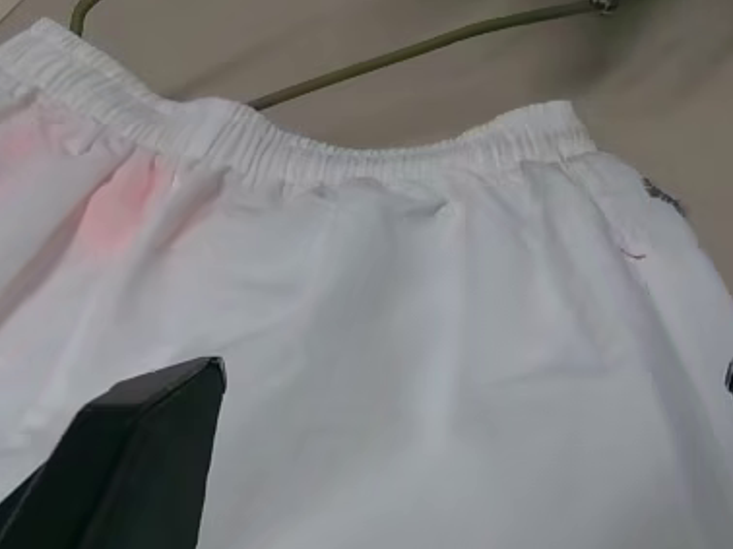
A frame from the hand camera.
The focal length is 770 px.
**Question:** Give the depth of the spot at (724, 503) relative to the camera. [cm]
**Answer:** 16.3 cm or so.

**Question:** I want to know how far the spot at (419, 70) is from the camera. [cm]
**Answer:** Its depth is about 32.3 cm.

**Question:** Depth to the spot at (623, 55), please. [cm]
**Answer:** About 31.3 cm.

**Question:** How far does the camera sit from the spot at (204, 472)? [cm]
**Answer:** It's roughly 9.4 cm from the lens.

